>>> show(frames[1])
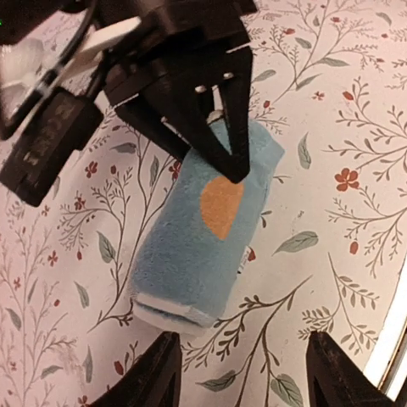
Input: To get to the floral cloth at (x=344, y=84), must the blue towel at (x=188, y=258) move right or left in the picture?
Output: right
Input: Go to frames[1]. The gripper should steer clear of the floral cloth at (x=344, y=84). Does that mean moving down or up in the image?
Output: down
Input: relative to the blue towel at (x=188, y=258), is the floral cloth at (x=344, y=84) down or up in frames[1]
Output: up
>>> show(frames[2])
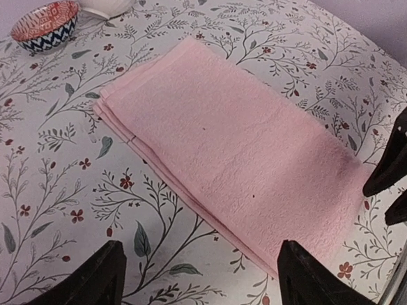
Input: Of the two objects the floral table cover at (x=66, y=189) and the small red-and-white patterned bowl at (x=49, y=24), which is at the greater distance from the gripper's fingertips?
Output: small red-and-white patterned bowl
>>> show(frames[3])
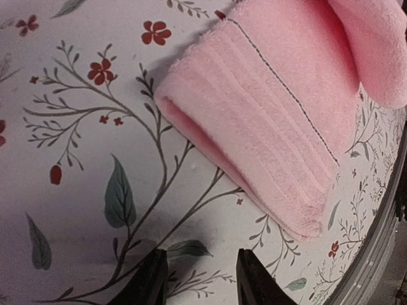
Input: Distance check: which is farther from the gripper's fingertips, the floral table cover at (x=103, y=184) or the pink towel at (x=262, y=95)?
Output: pink towel
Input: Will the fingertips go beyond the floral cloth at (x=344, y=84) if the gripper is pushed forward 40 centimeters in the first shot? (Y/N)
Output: Y
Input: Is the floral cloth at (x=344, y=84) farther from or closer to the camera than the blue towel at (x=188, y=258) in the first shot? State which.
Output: farther
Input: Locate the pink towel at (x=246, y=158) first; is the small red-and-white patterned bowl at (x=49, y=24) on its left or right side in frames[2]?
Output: left
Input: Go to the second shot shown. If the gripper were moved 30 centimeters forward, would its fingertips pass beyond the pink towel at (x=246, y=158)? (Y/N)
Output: Y
